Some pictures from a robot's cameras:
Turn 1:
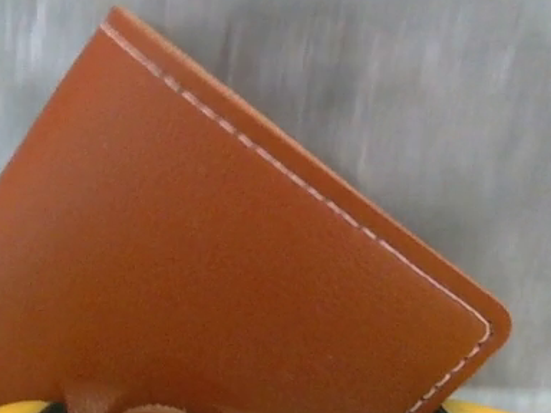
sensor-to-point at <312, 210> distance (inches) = 3
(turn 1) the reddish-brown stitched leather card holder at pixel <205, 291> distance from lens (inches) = 3
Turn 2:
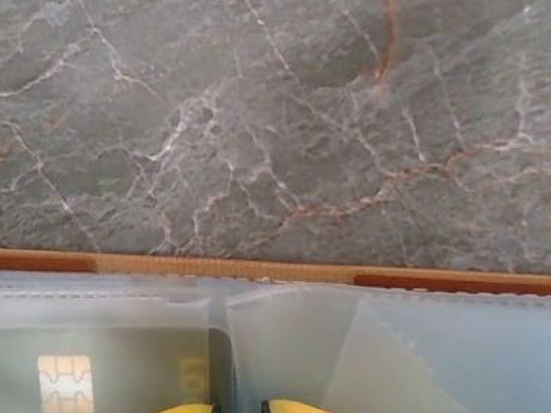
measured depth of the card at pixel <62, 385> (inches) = 4
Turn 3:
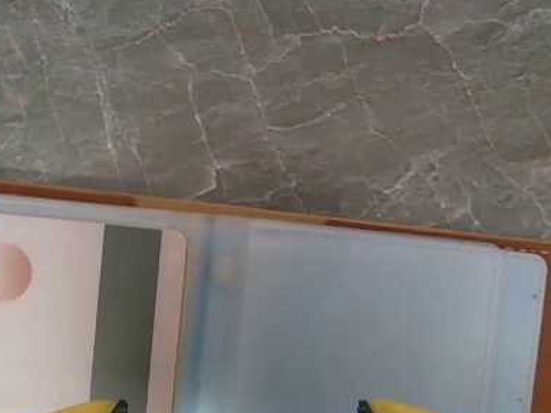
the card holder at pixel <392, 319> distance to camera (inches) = 5
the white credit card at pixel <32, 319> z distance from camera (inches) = 5
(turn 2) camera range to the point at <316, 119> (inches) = 3
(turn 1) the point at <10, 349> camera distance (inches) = 3
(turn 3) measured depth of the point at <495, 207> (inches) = 5
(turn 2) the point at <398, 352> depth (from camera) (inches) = 3
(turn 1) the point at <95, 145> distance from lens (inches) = 3
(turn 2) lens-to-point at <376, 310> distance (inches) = 3
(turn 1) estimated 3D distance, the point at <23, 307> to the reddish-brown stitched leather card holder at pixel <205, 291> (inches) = 1
